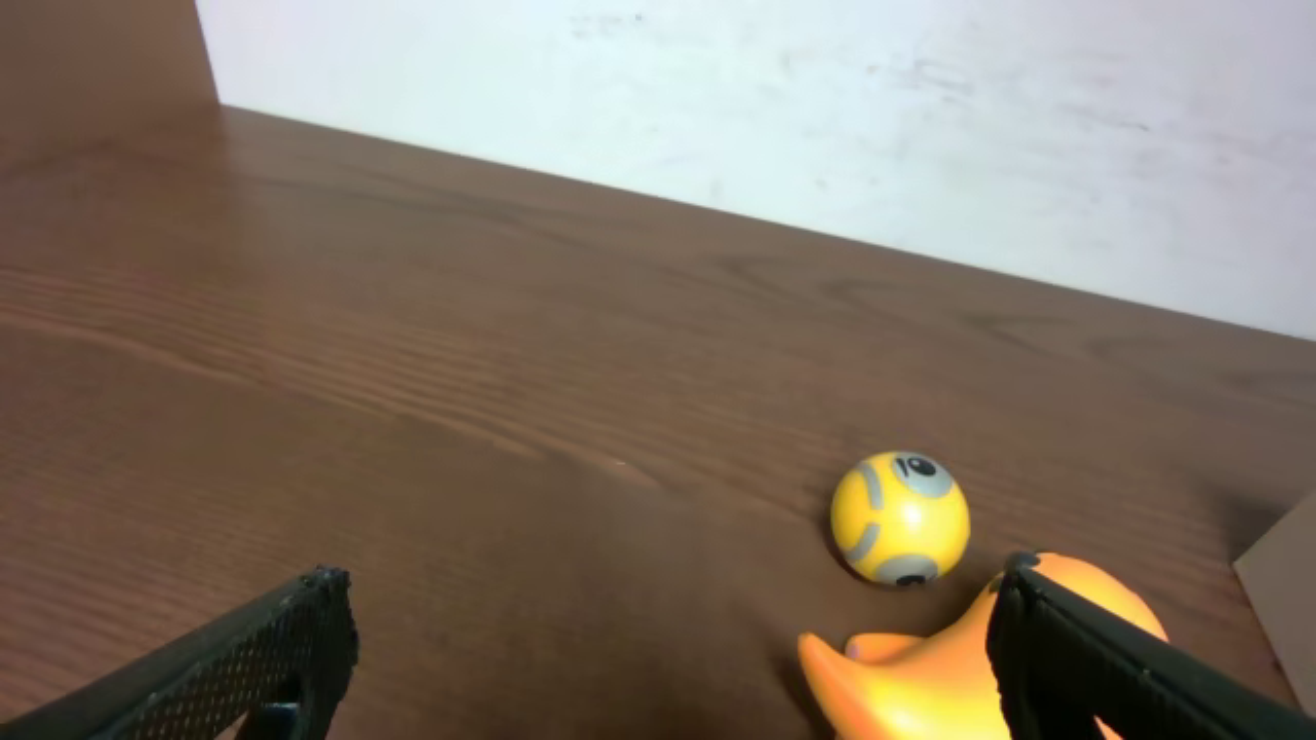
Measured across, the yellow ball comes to 2.2 inches.
